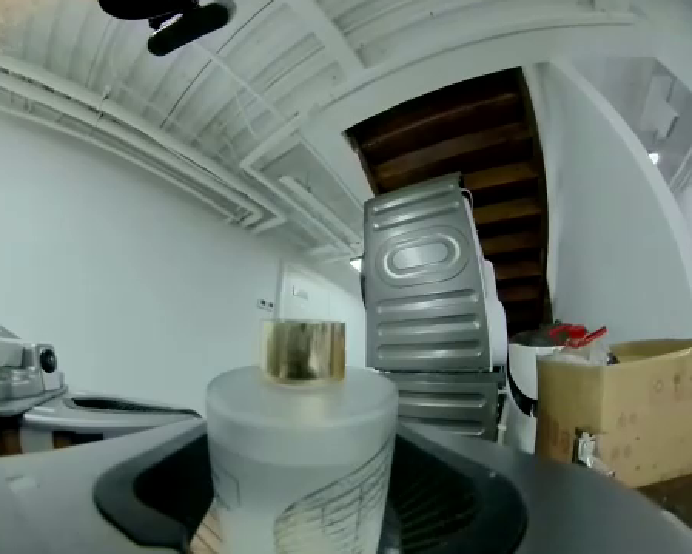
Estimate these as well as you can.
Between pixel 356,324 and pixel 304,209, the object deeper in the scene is pixel 356,324.
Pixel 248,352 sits 1.98m from the camera.
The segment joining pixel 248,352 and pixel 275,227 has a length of 1.42m.
